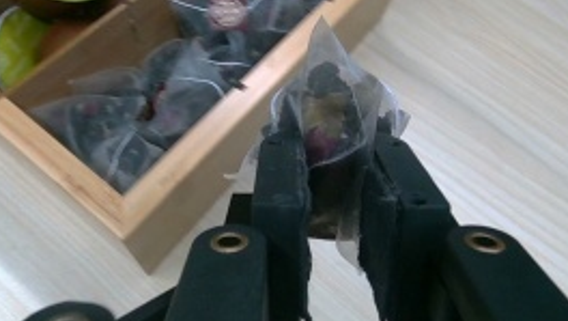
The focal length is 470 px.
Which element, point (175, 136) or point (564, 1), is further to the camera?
point (564, 1)

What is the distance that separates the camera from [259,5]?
0.784 feet

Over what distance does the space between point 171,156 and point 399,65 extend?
0.610 ft

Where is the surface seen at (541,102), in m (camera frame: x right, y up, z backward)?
(0.177, 0.040, -0.317)

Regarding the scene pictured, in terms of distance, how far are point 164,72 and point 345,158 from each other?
0.585 feet

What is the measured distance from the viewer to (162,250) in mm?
230

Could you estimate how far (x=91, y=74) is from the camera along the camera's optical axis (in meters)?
0.224

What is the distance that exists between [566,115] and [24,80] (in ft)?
1.066

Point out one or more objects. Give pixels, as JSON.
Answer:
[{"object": "tea bag", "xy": [330, 110]}]

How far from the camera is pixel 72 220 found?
0.244 m

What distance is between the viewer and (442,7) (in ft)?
1.113

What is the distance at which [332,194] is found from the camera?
10.1cm

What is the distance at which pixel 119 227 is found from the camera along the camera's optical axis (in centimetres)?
17.4

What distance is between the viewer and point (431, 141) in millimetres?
292

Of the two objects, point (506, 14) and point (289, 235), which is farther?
point (506, 14)

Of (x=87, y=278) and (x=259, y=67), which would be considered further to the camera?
(x=87, y=278)

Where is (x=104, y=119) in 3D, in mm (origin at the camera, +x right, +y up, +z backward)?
(-86, 20, -224)

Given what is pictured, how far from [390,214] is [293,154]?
0.023m
